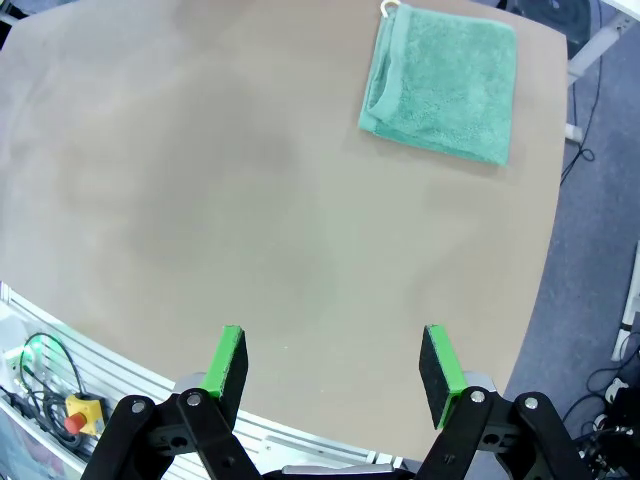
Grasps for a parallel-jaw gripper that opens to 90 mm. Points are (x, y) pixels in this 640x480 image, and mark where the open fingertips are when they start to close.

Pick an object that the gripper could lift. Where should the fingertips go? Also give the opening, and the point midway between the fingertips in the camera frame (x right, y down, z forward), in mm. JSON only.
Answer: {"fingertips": [[376, 86], [418, 98]], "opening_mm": 48, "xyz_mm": [83, -171, 368]}

